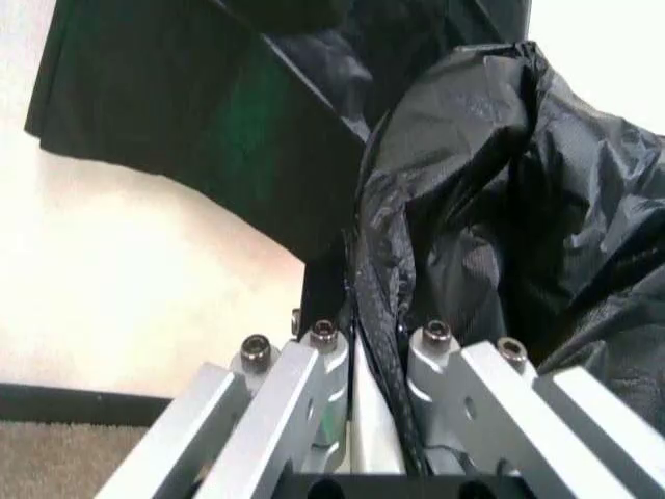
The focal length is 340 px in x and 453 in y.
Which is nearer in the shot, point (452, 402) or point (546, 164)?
point (452, 402)

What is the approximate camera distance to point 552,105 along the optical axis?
0.472ft

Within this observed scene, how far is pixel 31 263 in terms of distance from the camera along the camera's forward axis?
31.3 centimetres

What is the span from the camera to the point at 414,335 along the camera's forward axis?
91mm

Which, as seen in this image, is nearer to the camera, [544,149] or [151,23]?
[544,149]

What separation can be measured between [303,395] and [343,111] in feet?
0.795

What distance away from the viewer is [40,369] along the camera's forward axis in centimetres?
39.2

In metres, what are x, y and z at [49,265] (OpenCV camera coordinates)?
(-0.271, 0.010, 0.320)

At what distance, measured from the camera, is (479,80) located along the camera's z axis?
138mm

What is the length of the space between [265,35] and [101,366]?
0.377 metres

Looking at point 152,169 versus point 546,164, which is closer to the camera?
point 546,164

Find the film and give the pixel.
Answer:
(487, 208)

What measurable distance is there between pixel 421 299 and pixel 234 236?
302 millimetres

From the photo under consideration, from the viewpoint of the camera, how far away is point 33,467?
40.5cm

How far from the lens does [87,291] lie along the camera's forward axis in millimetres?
351

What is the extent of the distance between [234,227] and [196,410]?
0.308m

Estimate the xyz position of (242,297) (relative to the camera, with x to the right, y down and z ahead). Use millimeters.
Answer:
(-113, 44, 430)

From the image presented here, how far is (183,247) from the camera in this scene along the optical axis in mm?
358
